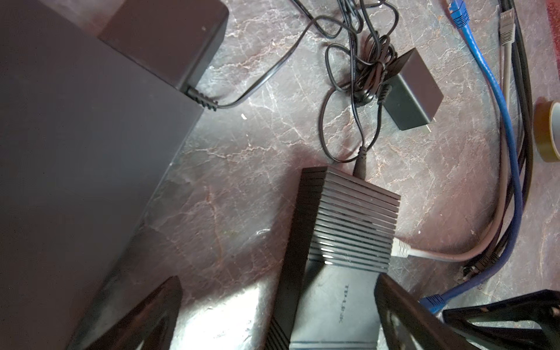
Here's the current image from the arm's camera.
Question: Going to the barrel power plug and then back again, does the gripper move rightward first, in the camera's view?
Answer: Yes.

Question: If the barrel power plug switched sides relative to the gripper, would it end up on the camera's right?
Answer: No.

